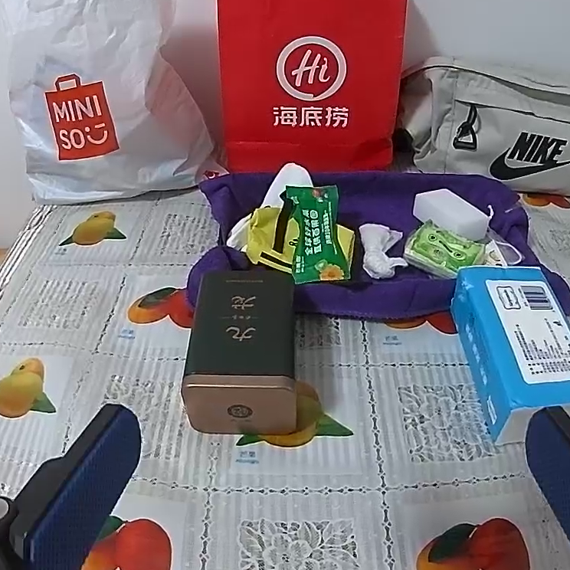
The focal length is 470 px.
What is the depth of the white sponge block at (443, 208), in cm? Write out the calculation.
Physical size ≈ 9.4 cm
Edges: (414, 198), (489, 226)
Size in the image = √((489 - 414)² + (226 - 198)²) = 80 px
Depth = focal length × physical size / size in the image = 470 × 9.4 / 80 = 55.2 cm
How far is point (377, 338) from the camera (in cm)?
43.0
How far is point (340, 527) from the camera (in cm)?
29.2
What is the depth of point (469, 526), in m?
0.294
